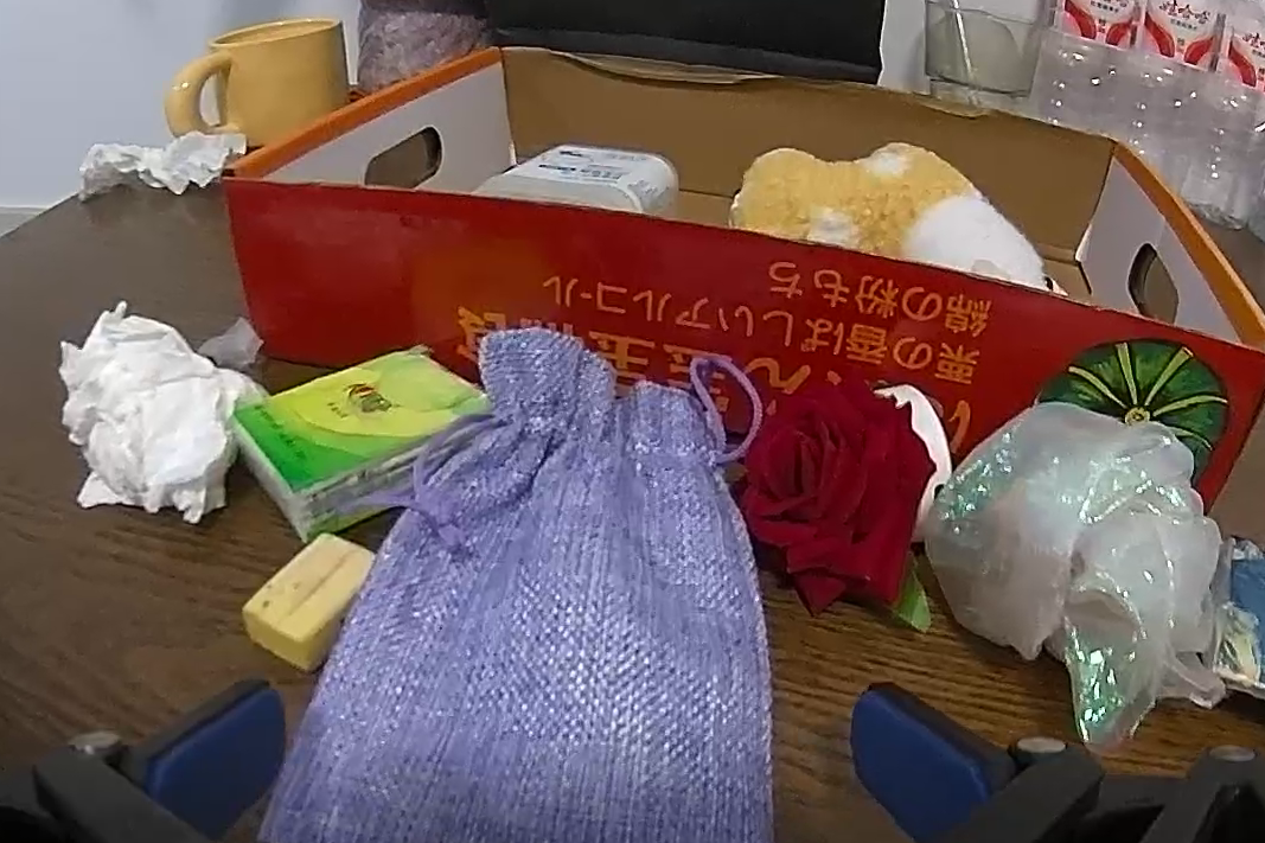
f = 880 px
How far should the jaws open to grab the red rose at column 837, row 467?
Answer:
Somewhere near 4.3 cm.
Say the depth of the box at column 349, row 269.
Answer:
Somewhere near 26.6 cm.
